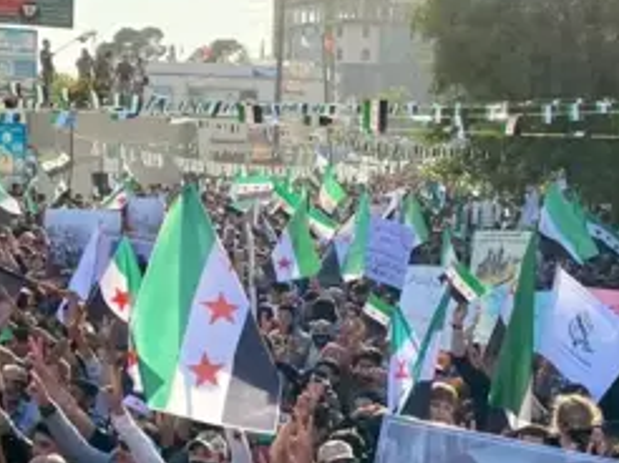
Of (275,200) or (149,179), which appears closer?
(275,200)

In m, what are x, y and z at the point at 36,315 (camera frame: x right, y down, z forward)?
(-2.19, 0.68, 12.18)

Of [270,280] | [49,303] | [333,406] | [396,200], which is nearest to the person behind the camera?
[333,406]

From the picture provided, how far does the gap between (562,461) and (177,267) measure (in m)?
3.63

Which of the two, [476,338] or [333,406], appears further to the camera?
[476,338]

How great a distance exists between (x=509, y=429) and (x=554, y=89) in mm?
27010

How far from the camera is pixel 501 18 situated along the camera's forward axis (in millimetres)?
34820

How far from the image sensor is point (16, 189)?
88.1 feet

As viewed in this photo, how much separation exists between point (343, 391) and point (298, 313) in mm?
4026

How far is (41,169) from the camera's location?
33501mm

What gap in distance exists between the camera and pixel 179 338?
712 cm

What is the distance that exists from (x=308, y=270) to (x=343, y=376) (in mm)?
4172

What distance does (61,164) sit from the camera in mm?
35133

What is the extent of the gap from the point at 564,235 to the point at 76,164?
77.6 feet

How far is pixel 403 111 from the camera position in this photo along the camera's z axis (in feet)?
82.2

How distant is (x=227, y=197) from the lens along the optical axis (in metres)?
29.6

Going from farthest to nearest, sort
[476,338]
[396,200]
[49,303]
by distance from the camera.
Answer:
[396,200], [49,303], [476,338]

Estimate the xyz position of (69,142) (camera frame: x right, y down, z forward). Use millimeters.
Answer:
(-5237, -1935, 33308)

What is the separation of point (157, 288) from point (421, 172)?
38.2 metres

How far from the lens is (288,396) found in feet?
34.5

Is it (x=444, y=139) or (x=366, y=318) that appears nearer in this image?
(x=366, y=318)

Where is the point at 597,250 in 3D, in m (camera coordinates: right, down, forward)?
(3.39, 0.22, 17.44)

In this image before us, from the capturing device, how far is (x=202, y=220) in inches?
303
